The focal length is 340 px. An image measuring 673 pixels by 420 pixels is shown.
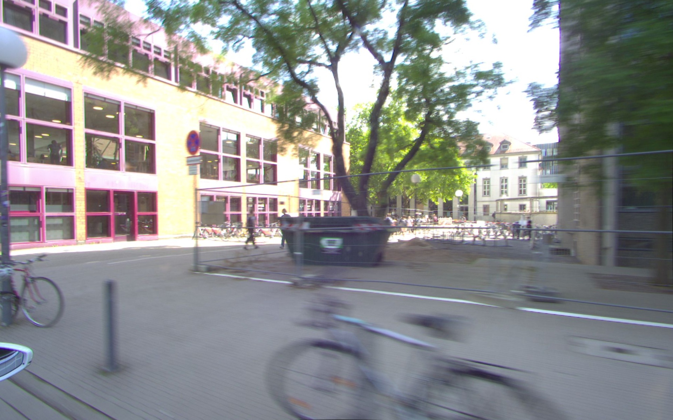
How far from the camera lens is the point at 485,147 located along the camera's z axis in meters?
17.0

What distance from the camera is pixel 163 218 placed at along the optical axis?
20.6 m

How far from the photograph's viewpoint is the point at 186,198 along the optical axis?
21.9 m

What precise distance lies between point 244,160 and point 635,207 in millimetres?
22757

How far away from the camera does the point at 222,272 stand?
8.19 m

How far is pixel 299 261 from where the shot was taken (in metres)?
6.59

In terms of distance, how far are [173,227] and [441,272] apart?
1828cm

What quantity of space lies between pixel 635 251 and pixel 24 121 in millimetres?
23800

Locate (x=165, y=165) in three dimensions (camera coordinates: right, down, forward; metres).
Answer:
(-10.28, -2.95, 20.70)

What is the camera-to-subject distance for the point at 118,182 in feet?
60.3

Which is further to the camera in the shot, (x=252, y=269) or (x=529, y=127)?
(x=252, y=269)

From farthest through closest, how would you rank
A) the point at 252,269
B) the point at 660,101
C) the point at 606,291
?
the point at 252,269
the point at 606,291
the point at 660,101

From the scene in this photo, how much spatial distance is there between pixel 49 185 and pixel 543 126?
19514 mm

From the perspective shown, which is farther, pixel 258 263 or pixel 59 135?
pixel 59 135

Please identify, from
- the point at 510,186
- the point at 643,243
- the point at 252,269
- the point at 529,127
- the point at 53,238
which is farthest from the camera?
the point at 510,186

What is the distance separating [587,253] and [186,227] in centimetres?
2120

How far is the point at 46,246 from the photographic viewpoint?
51.3 feet

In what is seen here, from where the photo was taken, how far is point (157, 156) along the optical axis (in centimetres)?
2026

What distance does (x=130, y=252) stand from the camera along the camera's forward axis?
44.2 feet

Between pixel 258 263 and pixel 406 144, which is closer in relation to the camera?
pixel 258 263

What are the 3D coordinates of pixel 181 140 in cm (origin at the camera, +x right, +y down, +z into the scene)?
(-974, -460, 2157)

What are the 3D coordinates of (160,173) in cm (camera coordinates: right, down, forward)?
(-1046, -245, 2042)

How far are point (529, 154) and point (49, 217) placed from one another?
216 feet
